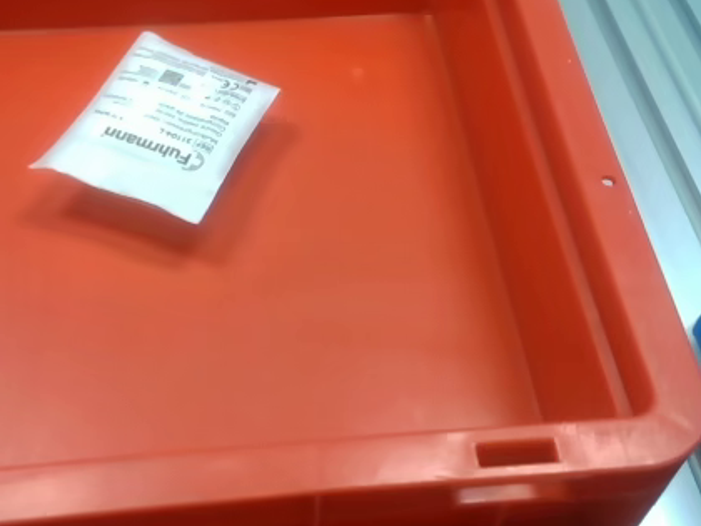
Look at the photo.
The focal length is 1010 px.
1. Is the point at [660, 179] more than 100 centimetres from where the picture was taken? True or false?
False
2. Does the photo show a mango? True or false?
False
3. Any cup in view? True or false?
False
4. What's the straight distance from the point at [469, 172] over to the bandage at [161, 122]? A rough figure will do. Spell it out. Write 'N/A' for anything that's not in the picture.
Thirteen centimetres
